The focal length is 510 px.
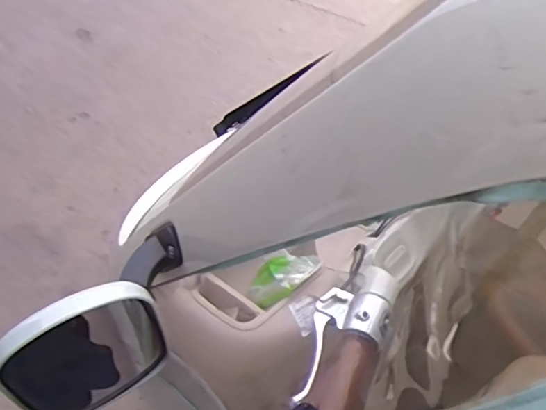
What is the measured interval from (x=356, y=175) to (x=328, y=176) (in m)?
0.02

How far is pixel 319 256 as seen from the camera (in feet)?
2.52

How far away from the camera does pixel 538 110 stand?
0.573 feet

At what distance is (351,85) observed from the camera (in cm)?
25.2

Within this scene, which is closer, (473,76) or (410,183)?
(473,76)

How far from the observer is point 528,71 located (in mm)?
174

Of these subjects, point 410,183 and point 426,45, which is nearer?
point 426,45

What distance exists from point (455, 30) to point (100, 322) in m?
0.48

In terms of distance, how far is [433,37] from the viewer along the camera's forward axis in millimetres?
201

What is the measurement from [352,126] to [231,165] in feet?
0.47

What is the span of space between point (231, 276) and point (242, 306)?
0.07 meters

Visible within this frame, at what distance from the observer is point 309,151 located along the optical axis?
28.9 centimetres

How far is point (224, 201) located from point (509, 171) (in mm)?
260

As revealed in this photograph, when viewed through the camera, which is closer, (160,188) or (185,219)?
(185,219)

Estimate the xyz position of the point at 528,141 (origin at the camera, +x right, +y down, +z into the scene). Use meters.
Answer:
(0.091, -0.023, 0.180)

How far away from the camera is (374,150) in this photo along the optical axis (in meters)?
0.25

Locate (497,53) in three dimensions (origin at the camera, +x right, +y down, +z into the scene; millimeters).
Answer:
(80, -54, 180)

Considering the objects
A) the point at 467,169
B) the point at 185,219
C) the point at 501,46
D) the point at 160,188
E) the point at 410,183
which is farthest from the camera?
the point at 160,188

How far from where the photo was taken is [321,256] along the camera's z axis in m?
0.77

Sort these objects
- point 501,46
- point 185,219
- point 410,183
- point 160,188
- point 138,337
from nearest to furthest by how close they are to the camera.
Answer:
point 501,46, point 410,183, point 185,219, point 138,337, point 160,188

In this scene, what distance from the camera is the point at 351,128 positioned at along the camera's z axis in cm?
25.6

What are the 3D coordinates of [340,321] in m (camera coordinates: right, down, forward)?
(0.084, 0.144, 0.623)

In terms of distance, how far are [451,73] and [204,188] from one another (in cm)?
27.8
